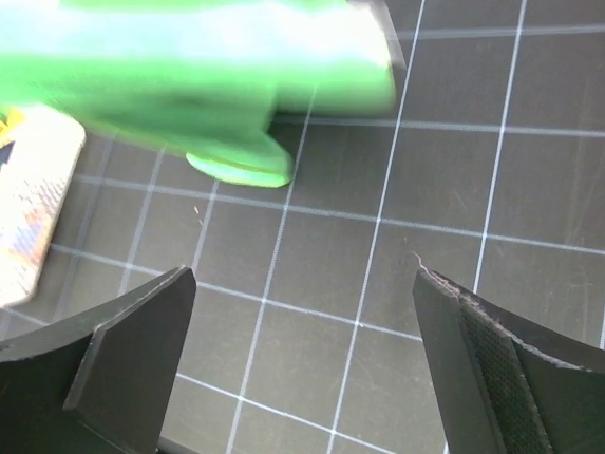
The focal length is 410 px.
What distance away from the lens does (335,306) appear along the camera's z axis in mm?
430

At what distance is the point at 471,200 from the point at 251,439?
335mm

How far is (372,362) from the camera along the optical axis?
1.323 feet

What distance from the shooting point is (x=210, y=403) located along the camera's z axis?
0.46m

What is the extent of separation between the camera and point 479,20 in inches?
17.11

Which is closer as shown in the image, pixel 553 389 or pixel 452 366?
pixel 553 389

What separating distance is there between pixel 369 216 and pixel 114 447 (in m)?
0.37

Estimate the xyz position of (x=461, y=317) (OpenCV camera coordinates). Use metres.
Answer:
(0.041, 0.023, 0.106)

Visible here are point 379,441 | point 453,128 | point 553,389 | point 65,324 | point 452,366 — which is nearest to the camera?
point 553,389

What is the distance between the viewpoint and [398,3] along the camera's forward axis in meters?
0.48

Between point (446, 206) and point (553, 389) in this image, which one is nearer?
point (553, 389)

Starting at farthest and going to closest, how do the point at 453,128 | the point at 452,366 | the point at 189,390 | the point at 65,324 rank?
the point at 189,390 → the point at 453,128 → the point at 452,366 → the point at 65,324

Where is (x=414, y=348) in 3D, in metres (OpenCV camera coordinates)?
(0.107, 0.116, 0.391)

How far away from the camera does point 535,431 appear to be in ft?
0.23

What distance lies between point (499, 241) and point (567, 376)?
350 mm

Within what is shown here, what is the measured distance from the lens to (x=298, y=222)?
0.47 meters

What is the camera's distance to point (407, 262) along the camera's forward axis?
41.1 cm

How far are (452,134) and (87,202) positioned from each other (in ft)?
1.67

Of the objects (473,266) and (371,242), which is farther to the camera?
(371,242)

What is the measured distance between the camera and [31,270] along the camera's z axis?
594 millimetres

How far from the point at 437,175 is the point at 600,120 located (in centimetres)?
15.0

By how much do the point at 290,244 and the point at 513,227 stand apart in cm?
22.7

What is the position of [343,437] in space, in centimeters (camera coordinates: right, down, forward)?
(4.0, 20.5, 39.8)
